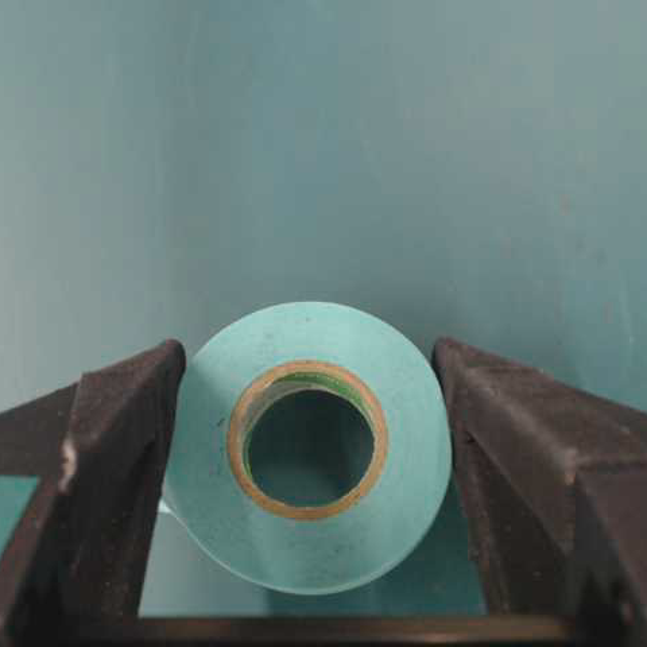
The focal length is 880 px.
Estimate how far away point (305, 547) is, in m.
0.154
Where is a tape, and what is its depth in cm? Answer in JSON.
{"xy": [307, 546], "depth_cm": 15.4}
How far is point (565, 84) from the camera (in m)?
0.198
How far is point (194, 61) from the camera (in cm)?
21.1
